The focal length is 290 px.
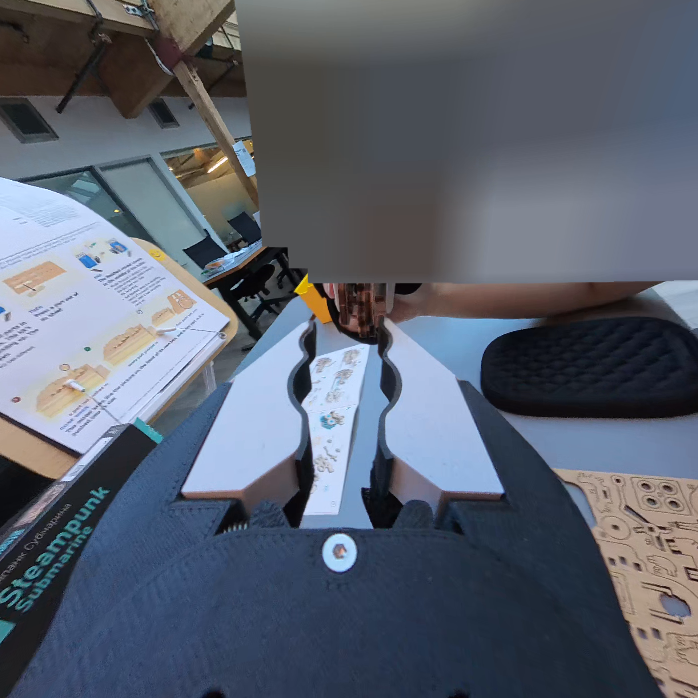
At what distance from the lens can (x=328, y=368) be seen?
53.6cm

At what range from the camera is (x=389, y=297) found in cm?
18.0

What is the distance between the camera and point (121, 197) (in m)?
4.108

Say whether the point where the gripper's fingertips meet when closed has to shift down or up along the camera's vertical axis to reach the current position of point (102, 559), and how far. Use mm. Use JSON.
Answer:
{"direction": "down", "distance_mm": 53}

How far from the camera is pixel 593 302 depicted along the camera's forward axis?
0.346m

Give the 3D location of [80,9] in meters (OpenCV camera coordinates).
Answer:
(-2.523, -3.190, 2.753)

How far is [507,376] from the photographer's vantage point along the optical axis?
324mm

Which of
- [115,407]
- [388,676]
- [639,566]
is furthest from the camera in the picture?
[115,407]

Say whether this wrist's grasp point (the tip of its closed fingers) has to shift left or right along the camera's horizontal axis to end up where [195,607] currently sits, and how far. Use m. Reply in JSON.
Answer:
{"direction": "left", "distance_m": 0.023}

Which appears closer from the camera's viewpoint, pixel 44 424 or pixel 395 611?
pixel 395 611

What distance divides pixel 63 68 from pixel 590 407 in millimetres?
6062

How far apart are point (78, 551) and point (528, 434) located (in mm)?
411

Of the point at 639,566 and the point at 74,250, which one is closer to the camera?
the point at 639,566

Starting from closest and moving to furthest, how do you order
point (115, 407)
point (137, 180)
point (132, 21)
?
point (115, 407), point (132, 21), point (137, 180)

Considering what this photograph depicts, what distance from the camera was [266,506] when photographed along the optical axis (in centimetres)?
6.0

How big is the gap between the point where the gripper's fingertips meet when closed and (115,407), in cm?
38.1

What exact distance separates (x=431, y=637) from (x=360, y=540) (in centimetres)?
1.6

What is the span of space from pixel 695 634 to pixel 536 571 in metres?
0.221

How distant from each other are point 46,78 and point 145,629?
19.270 feet

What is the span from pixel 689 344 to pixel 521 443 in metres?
0.325

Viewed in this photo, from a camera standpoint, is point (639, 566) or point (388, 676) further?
point (639, 566)

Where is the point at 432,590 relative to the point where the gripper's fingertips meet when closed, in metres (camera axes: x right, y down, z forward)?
(0.014, 0.052, -0.107)

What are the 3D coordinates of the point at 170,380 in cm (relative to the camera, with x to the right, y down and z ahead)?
(-26.0, 4.6, 42.7)

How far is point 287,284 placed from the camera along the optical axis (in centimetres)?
425.4

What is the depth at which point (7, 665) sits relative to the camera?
0.202m

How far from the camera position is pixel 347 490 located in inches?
12.80

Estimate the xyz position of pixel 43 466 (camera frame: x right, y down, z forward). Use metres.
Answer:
(-0.331, 0.128, 0.318)
